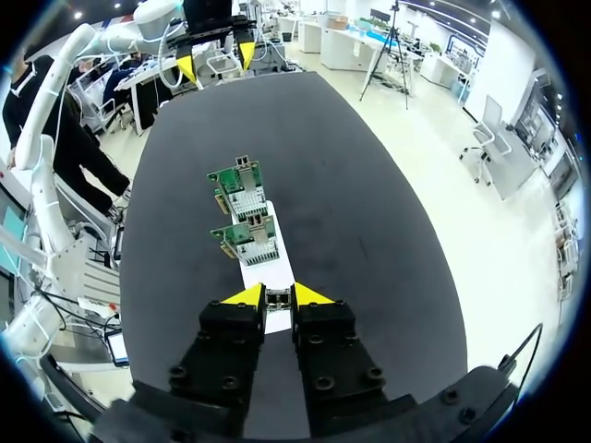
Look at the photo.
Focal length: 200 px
Query: From the camera, how far is the spot at (401, 209)? In meters, please.
Result: Close to 0.349 m.
Query: Can you estimate how far the spot at (419, 216) is from the spot at (401, 209)? In meters, please.
Result: My estimate is 0.048 m.
Query: Estimate the distance that separates the spot at (405, 160) and the spot at (179, 229). In meters, please.
Result: About 1.748 m apart.
Query: Need the closer of the spot at (126, 130) and the spot at (405, 160) to the camera.
Result: I'd say the spot at (405, 160).
Query: Compare the depth of the spot at (179, 229) and the spot at (367, 117); which is closer to the camera?
Result: The spot at (179, 229) is closest.
Query: From where this photo was taken, how far away is the spot at (336, 214)? In meters, please.
Result: The spot at (336, 214) sits about 0.351 m away.
Query: Compute the norm of the vector from the spot at (126, 130) to the spot at (336, 214). In meters, please.
Result: Somewhere around 3.119 m.
